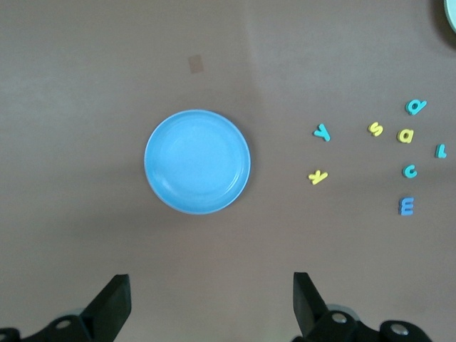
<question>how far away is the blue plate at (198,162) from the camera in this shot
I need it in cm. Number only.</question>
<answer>53.6</answer>
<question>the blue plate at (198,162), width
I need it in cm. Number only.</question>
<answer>20.0</answer>
